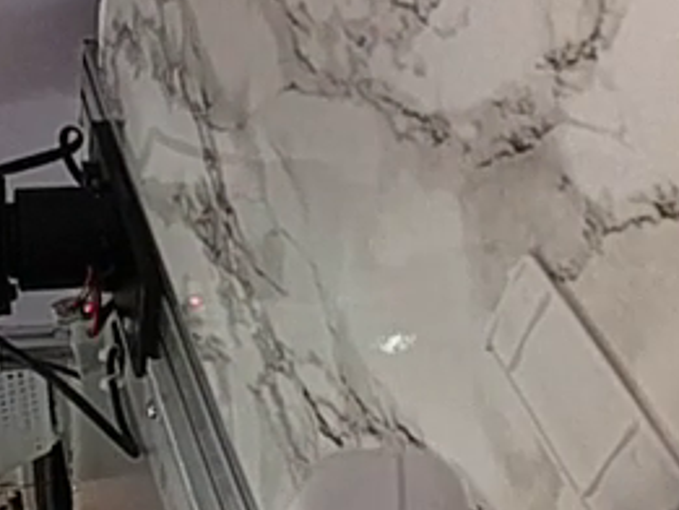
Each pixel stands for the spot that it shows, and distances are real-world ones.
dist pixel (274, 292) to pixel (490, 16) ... 14.7 centimetres
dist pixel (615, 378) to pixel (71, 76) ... 62.5 centimetres
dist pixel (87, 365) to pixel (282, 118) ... 51.1 centimetres
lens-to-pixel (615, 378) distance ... 14.2 centimetres
